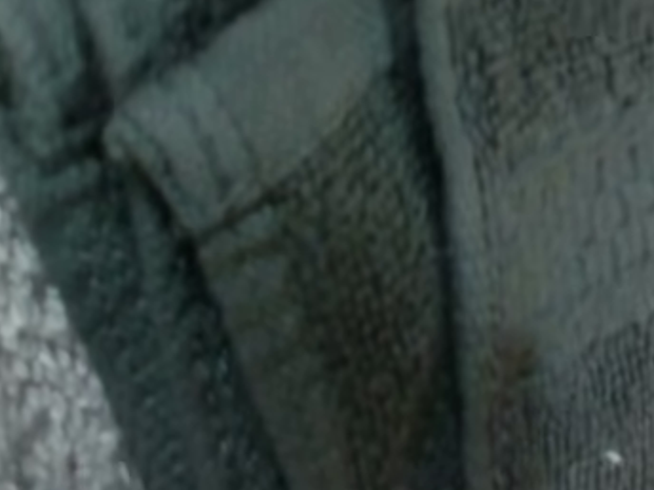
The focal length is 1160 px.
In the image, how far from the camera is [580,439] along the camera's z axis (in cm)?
13.0

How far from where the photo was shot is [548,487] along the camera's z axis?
0.425ft

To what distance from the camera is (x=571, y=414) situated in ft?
0.42

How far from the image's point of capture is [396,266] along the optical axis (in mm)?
111

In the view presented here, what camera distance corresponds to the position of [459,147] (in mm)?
115

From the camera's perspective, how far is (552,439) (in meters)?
0.13

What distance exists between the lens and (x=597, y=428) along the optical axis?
0.431ft
